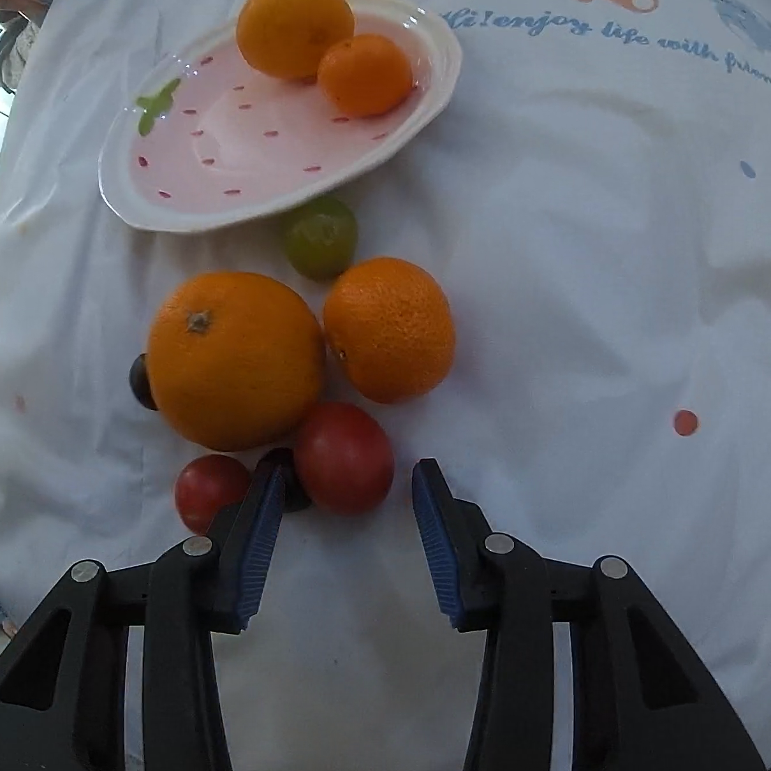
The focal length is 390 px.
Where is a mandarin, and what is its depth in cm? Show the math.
Position in the image: (390, 329)
Edges: (355, 265), (428, 392)
Apparent size = sqrt((428 - 355)^2 + (392 - 265)^2) = 146 px
Real size: about 4.4 cm
Distance = focal length * real size / apparent size = 390 * 4.4 / 146 = 11.8 cm
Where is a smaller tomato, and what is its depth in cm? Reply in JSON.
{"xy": [208, 490], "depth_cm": 12.4}
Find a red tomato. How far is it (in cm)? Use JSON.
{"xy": [344, 458], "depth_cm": 11.2}
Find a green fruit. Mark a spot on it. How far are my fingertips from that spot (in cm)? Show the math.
Where the fingertips would meet: pixel (351, 480), depth: about 12.9 cm
Green fruit: pixel (321, 238), depth: about 13.6 cm
Forward = object depth - fingertip depth = 13.6 - 12.9 = 0.7 cm
Right of the fingertips: about -1.1 cm
Down from the fingertips: about -8.5 cm
Total distance = sqrt(forward^2 + right^2 + down^2) = sqrt(0.7^2 + (-1.1)^2 + (-8.5)^2) = 8.6 cm
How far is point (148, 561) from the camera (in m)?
0.14
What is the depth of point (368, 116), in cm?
15.3
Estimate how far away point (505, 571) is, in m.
0.07
